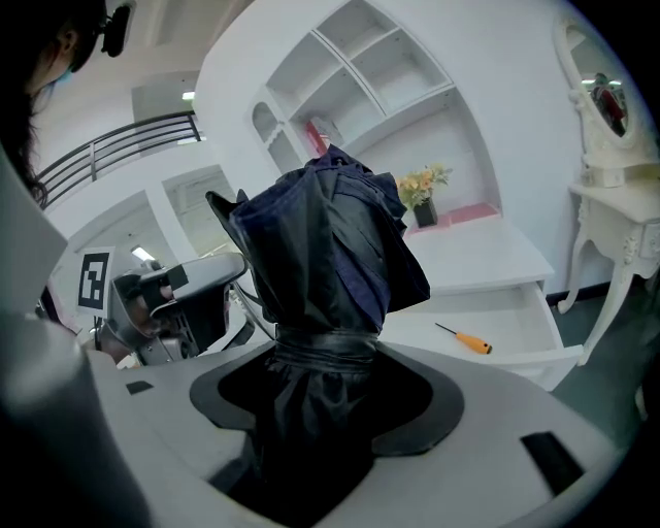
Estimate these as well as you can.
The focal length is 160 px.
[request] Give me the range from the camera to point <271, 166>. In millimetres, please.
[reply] 856 millimetres
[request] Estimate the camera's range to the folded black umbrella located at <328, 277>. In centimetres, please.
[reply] 8.3 centimetres
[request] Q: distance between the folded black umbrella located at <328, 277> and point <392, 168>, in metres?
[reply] 0.901 metres
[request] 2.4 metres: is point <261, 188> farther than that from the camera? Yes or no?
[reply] no
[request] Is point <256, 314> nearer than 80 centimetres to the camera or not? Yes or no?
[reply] no
